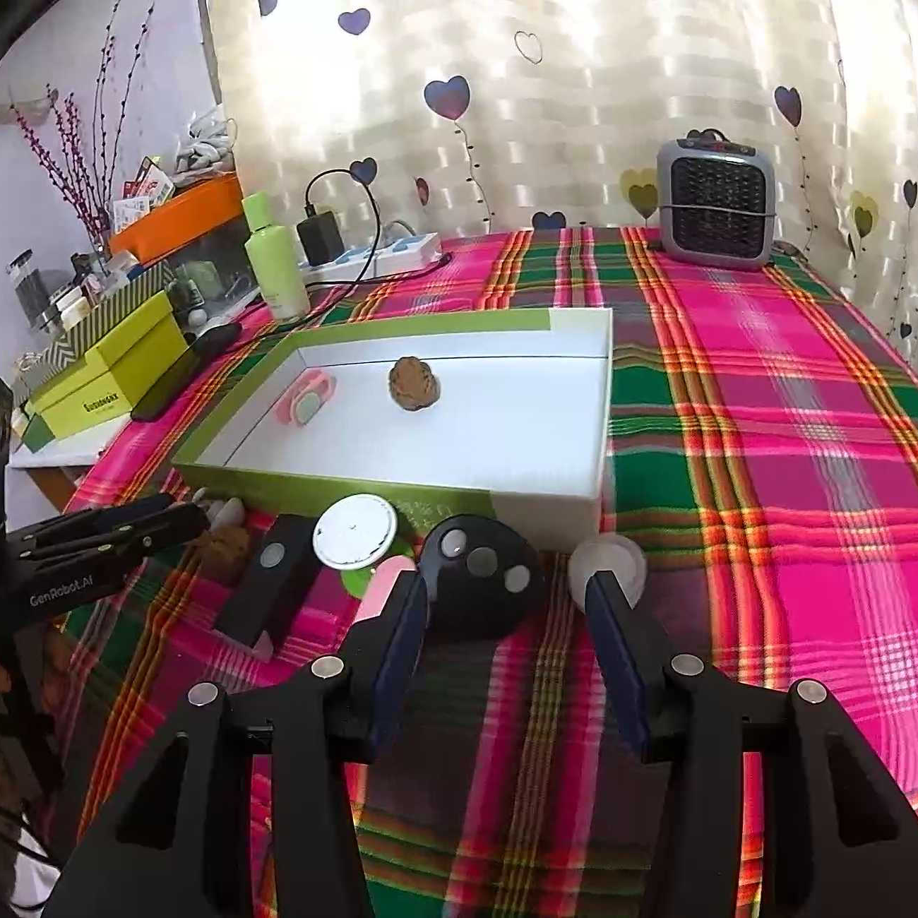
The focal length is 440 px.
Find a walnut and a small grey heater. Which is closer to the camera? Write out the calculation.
Walnut: at (412, 383), depth ≈ 23.8 cm
Small grey heater: at (714, 183), depth ≈ 30.0 cm
Comparison: 23.8 < 30.0
Answer: walnut
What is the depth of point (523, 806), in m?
0.106
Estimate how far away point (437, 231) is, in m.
0.555
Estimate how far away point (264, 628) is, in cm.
14.5
